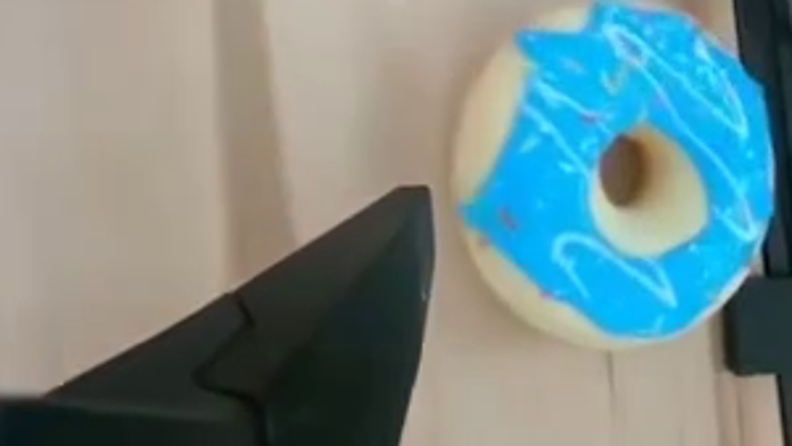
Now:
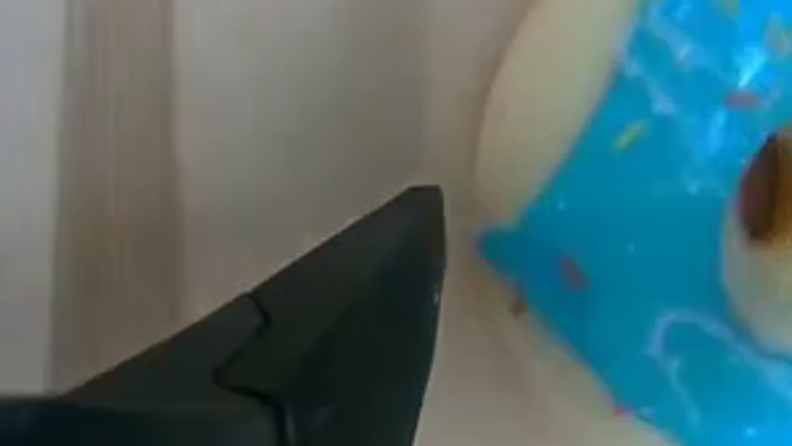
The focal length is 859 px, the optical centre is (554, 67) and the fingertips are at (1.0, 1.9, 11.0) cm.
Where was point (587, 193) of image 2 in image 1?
[510, 177]
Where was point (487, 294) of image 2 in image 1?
[463, 239]
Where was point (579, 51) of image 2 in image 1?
[498, 104]
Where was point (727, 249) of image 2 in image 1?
[593, 200]
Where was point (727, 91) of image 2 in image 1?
[582, 116]
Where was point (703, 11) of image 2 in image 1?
[561, 74]
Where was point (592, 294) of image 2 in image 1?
[519, 230]
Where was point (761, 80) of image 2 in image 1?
[601, 108]
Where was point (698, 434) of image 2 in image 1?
[589, 304]
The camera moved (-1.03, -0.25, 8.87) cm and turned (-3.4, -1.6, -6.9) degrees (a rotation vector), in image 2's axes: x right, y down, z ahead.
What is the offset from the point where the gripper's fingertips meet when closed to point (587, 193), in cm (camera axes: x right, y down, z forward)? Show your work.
In image 1: (510, 177)
Lens distortion: small
Without the rotation = (510, 177) rotated by (3.4, 1.6, 6.9) degrees = (524, 121)
Disparity in y = 121 - 193 = -72 px
Pixels from centre = 121 - 67 = 54 px
Depth = (focal length * move down - pixels from centre * move ahead) / disparity = (859 * (-0.25) - 54 * 8.87) / (-72) = (-214.75 - 478.98) / (-72) = -693.73 / (-72) = 9.6 cm
Right of the camera = (x - centre x) * depth / focal length = (587 - 554) * 9.6 / 859 = 0.4 cm
Down from the camera = (y - centre y) * depth / focal length = (193 - 67) * 9.6 / 859 = 1.4 cm
Offset = (right, down, depth) - fingertips = (0.4, 1.4, 9.6) - (1.0, 1.9, 11.0) = (-0.6, -0.5, -1.4) cm
Between the fingers? yes
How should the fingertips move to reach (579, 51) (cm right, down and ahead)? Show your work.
In image 1: (498, 104)
Lens distortion: small
Without the rotation = (498, 104) rotated by (3.4, 1.6, 6.9) degrees = (521, 48)
Disparity in x = 521 - 579 = -58 px
Pixels from centre = 521 - 554 = -33 px
Depth = (focal length * move right - pixels from centre * move ahead) / disparity = (859 * (-1.03) - (-33) * 8.87) / (-58) = (-884.77 - (-292.71)) / (-58) = -592.06 / (-58) = 10.2 cm
Right of the camera = (x - centre x) * depth / focal length = (579 - 554) * 10.2 / 859 = 0.3 cm
Down from the camera = (y - centre y) * depth / focal length = (51 - 67) * 10.2 / 859 = -0.2 cm
Offset = (right, down, depth) - fingertips = (0.3, -0.2, 10.2) - (1.0, 1.9, 11.0) = (-0.7, -2.1, -0.8) cm
Between the fingers? no
